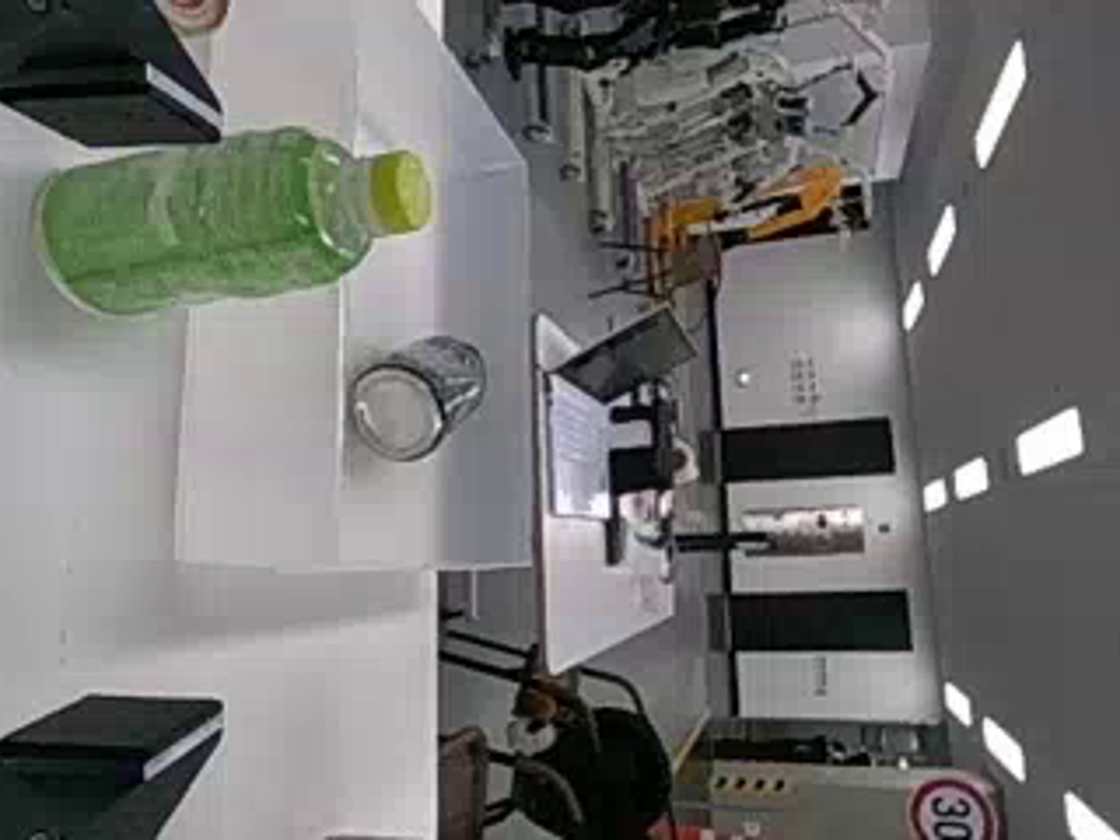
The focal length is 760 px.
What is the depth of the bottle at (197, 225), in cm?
29.3
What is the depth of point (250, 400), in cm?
34.4
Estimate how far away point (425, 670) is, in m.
0.58
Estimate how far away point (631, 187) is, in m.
5.48
